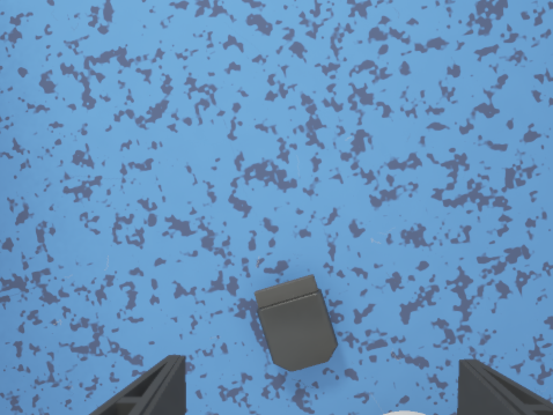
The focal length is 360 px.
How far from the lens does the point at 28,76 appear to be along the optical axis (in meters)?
0.176

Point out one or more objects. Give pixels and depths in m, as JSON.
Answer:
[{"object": "plug", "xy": [296, 324], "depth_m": 0.163}]

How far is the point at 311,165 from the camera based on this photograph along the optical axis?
0.170 metres

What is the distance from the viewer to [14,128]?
0.178 metres

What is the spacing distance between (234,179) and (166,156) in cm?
3.5

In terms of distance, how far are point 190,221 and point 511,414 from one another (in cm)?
13.9

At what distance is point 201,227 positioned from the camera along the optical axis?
0.572 feet

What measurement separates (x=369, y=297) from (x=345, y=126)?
8.1 cm

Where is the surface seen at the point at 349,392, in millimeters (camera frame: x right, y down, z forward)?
(35, 89, 173)

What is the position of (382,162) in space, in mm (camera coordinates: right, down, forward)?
(49, -21, 169)

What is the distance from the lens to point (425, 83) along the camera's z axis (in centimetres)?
16.6

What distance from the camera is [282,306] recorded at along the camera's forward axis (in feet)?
0.536

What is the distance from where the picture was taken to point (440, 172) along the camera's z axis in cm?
16.7

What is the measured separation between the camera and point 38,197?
7.01 inches

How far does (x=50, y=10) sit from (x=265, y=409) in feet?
0.719
